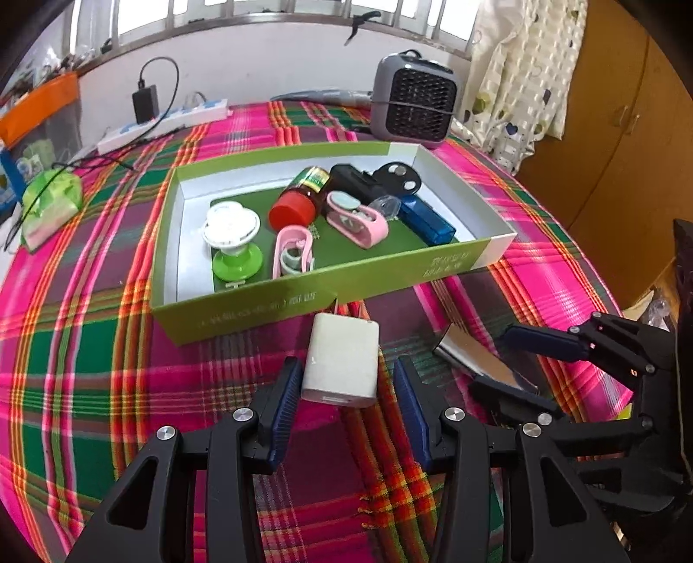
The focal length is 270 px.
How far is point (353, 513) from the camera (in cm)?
9.0
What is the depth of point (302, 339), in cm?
13.9
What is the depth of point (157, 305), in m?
0.103
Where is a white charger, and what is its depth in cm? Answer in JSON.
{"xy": [340, 376], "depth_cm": 11.1}
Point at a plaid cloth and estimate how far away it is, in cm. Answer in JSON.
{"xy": [323, 499], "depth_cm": 9.2}
